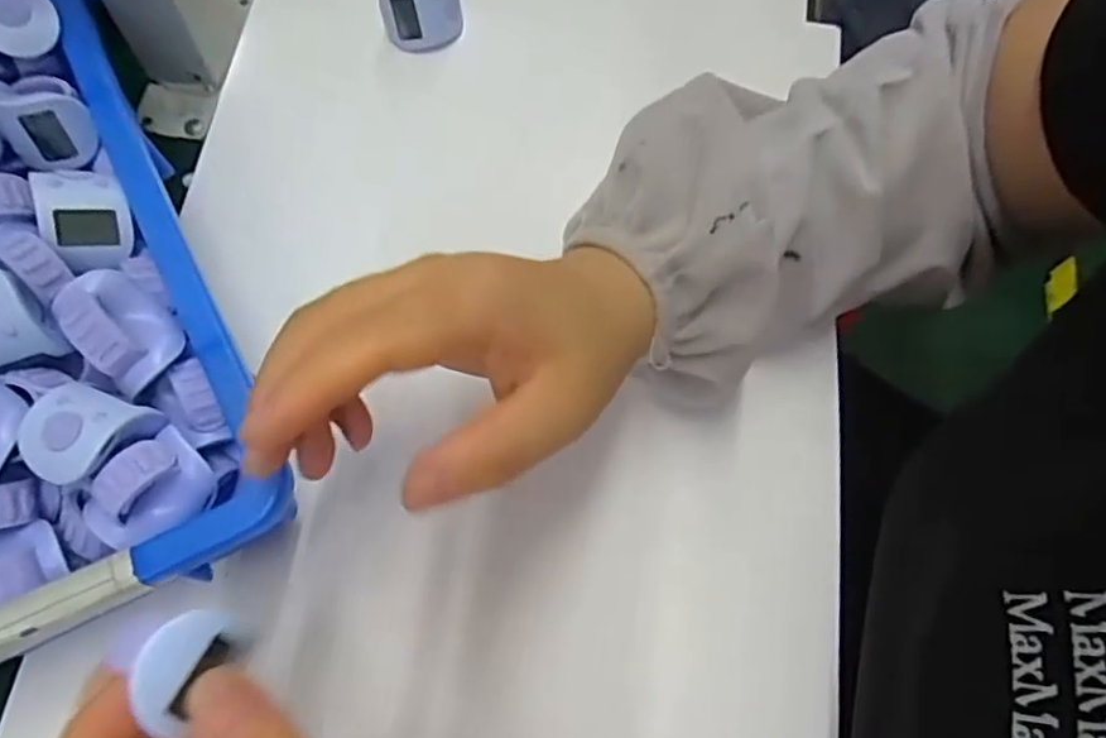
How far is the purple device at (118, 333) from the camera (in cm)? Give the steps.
Edge pixels: (69, 282), (161, 374)
Real span ≈ 4.5 cm
Span in the image = √((161 - 69)² + (374 - 282)²) = 130 px
Focal length ≈ 750 px
Distance from the camera = focal length · real span / span in the image = 750 · 4.5 / 130 = 26.0 cm
